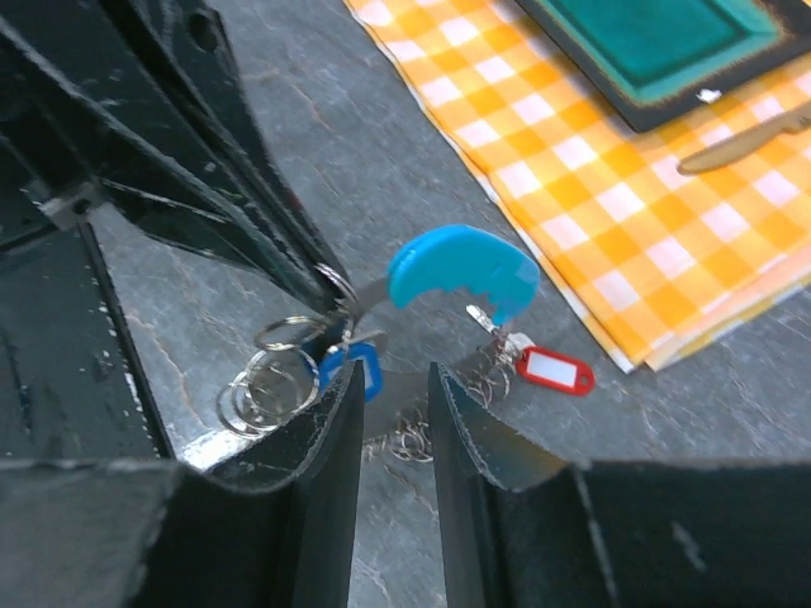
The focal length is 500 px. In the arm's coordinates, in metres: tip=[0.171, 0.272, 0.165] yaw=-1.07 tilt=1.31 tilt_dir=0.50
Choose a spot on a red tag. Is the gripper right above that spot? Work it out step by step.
Red tag: pixel (541, 366)
Going straight down, the gripper lands at: (399, 452)
Error right in the image ~ 0.086 m
Error up in the image ~ 0.049 m
Image right, in the arm's axes = (cos(yaw), sin(yaw)) = (cos(-1.07), sin(-1.07)) = (0.480, -0.877)
Image up, in the arm's axes = (-sin(yaw), cos(yaw)) = (0.877, 0.480)
Move = error right * image right + error up * image up = 0.086 * (0.480, -0.877) + 0.049 * (0.877, 0.480) = (0.084, -0.052) m
New position = tip + move = (0.171, 0.272) + (0.084, -0.052) = (0.255, 0.220) m
Distance to move = sqrt(0.084**2 + (-0.052)**2) = 0.099 m
Lined up (within 0.02 m)? 0.099 >= 0.02, so no
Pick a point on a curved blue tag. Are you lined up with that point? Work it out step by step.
Curved blue tag: pixel (454, 256)
Going straight down, the gripper lands at: (399, 452)
Error right in the image ~ 0.022 m
Error up in the image ~ 0.055 m
Image right, in the arm's axes = (cos(yaw), sin(yaw)) = (cos(-1.07), sin(-1.07)) = (0.480, -0.877)
Image up, in the arm's axes = (-sin(yaw), cos(yaw)) = (0.877, 0.480)
Move = error right * image right + error up * image up = 0.022 * (0.480, -0.877) + 0.055 * (0.877, 0.480) = (0.059, 0.007) m
New position = tip + move = (0.171, 0.272) + (0.059, 0.007) = (0.230, 0.279) m
Distance to move = sqrt(0.059**2 + 0.007**2) = 0.059 m
Lined up (within 0.02 m)? 0.059 >= 0.02, so no
